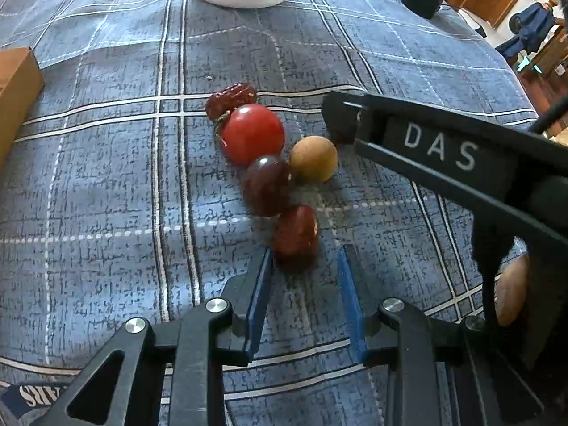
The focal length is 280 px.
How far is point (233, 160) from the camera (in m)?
0.135
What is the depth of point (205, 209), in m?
0.130
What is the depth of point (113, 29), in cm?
16.9
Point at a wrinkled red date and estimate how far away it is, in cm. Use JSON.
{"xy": [227, 99], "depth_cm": 14.5}
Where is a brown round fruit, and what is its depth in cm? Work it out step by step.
Position in the image: (314, 156)
Opposite edges: (313, 135), (313, 182)
Apparent size = 182 - 135 = 47 px
True size ~ 2.4 cm
Distance from the camera = focal length * true size / apparent size = 280 * 2.4 / 47 = 14.3 cm
